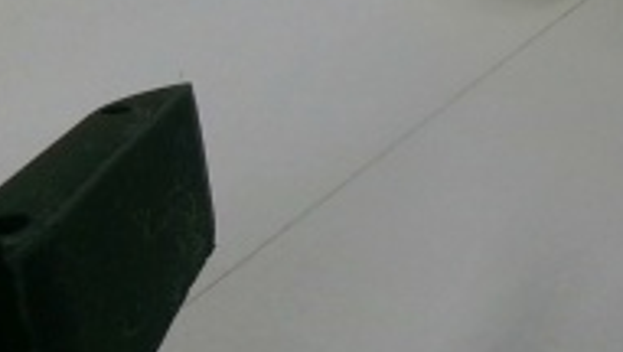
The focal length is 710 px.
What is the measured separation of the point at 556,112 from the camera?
218 mm

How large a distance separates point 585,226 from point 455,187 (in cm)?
3.9

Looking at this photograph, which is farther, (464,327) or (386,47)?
(386,47)

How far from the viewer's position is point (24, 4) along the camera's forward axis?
281mm

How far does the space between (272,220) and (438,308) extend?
0.054 meters

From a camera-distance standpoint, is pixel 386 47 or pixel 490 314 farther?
pixel 386 47

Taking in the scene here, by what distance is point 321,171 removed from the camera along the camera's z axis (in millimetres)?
213

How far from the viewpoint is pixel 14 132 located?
0.237 m

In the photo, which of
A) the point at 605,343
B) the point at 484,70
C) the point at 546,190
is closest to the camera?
the point at 605,343

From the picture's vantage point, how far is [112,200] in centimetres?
8.3

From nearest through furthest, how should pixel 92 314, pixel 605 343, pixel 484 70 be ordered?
pixel 92 314 < pixel 605 343 < pixel 484 70

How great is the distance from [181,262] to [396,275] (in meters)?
0.097

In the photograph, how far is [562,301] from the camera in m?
0.175

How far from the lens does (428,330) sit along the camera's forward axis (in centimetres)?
17.5

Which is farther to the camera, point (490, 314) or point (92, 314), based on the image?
point (490, 314)

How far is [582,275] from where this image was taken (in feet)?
0.586

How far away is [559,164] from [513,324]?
0.057m

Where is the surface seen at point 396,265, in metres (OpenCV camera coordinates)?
(0.023, 0.024, 0.188)

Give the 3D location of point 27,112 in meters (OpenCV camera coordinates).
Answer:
(-0.085, -0.020, 0.242)

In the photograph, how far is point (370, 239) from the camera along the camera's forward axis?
195 mm

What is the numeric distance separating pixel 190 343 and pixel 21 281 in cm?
11.4

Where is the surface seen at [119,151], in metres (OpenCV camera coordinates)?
(-0.021, -0.003, 0.085)

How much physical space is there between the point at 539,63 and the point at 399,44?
0.049 meters
